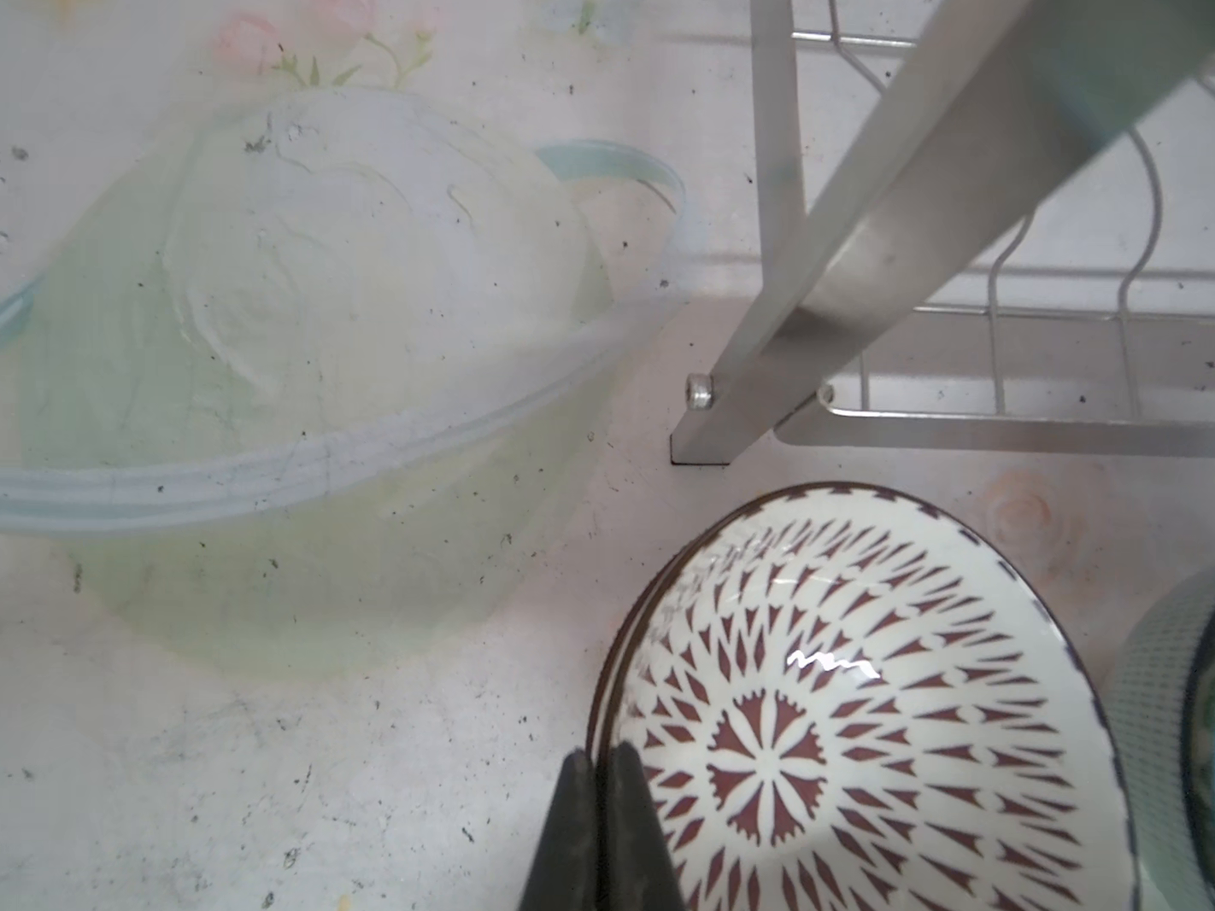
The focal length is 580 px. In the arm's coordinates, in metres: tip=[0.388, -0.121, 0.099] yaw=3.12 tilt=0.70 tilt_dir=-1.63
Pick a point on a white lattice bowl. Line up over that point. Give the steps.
White lattice bowl: pixel (848, 697)
Where the gripper would land: (589, 704)
Error right in the image ≈ 0.063 m
Error up in the image ≈ 0.006 m
Image right, in the arm's axes = (cos(yaw), sin(yaw)) = (cos(3.12), sin(3.12)) = (-1.000, 0.022)
Image up, in the arm's axes = (-sin(yaw), cos(yaw)) = (-0.022, -1.000)
Move = error right × image right + error up × image up = 0.063 × (-1.000, 0.022) + 0.006 × (-0.022, -1.000) = (-0.063, -0.005) m
Goal = tip + move = (0.388, -0.121) + (-0.063, -0.005) = (0.325, -0.126) m
Distance to move = √((-0.063)² + (-0.005)²) = 0.063 m
Lined up before the move (within 0.02 m)? 0.063 ≥ 0.02, so no
